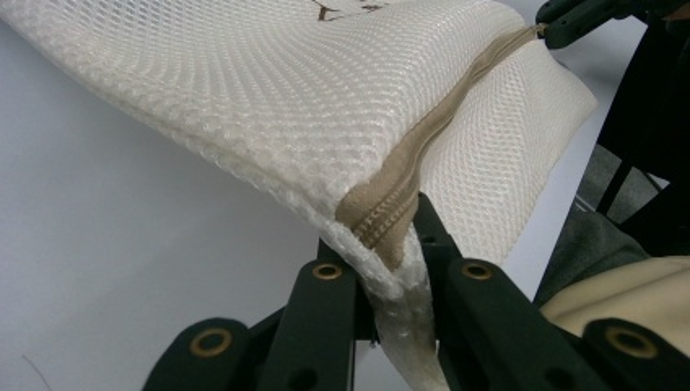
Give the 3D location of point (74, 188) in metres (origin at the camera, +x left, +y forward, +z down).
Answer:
(0.093, 0.120, -0.003)

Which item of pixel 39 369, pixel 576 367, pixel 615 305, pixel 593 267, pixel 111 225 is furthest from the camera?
pixel 593 267

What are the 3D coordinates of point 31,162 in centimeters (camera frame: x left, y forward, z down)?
(10.8, 12.0, -1.2)

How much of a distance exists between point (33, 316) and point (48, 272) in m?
0.01

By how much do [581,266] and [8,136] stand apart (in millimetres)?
332

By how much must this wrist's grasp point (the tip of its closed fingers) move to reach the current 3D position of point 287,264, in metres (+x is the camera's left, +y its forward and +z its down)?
(0.031, 0.018, 0.018)

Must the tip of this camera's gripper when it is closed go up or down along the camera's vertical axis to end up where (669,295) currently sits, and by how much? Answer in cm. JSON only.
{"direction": "down", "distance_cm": 4.7}

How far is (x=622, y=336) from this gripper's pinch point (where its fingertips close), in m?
0.07

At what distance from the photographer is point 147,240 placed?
12.0cm

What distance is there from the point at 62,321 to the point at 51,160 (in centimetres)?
5.7

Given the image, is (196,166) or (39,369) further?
(196,166)

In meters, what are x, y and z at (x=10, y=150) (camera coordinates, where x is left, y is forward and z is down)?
(0.115, 0.120, -0.015)

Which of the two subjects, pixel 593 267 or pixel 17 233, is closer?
pixel 17 233

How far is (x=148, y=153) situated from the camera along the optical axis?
0.442 ft

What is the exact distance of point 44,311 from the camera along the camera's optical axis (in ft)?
0.33

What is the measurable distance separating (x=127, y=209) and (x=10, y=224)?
0.104ft

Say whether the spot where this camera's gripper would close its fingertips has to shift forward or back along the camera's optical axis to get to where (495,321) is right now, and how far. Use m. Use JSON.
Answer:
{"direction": "back", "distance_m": 0.058}

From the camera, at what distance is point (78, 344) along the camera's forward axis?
0.10 m

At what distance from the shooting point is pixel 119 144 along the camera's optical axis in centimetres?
13.3

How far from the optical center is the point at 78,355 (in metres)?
0.10

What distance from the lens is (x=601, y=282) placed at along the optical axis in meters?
0.24

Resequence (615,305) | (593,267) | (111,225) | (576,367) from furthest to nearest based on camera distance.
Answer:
(593,267), (615,305), (111,225), (576,367)

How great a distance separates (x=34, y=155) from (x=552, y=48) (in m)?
0.30

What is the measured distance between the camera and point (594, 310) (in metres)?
0.21

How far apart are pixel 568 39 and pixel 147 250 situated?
0.941ft

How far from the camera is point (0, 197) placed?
0.11 meters

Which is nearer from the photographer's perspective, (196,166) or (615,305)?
(196,166)
